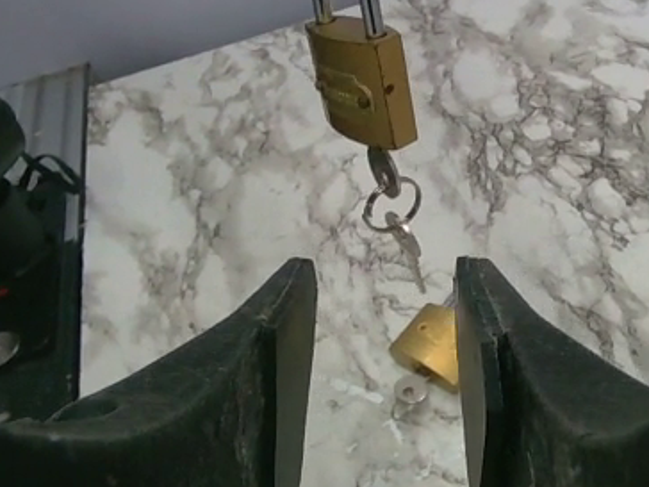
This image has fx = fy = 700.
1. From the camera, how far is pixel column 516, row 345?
The camera's distance to pixel column 516, row 345 comes out to 9.3 cm.
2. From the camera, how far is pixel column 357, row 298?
The camera's distance to pixel column 357, row 298 comes out to 46.0 cm.
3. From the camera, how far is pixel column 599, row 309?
The camera's distance to pixel column 599, row 309 comes out to 40.7 cm.
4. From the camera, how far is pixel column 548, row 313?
The camera's distance to pixel column 548, row 313 comes out to 41.4 cm.
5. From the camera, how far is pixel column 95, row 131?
The camera's distance to pixel column 95, row 131 comes out to 67.8 cm.
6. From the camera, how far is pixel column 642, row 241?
The camera's distance to pixel column 642, row 241 comes out to 43.3 cm.
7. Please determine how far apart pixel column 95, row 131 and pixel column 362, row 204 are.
Pixel column 95, row 131 and pixel column 362, row 204 are 29.7 cm apart.
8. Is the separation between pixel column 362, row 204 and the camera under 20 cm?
No
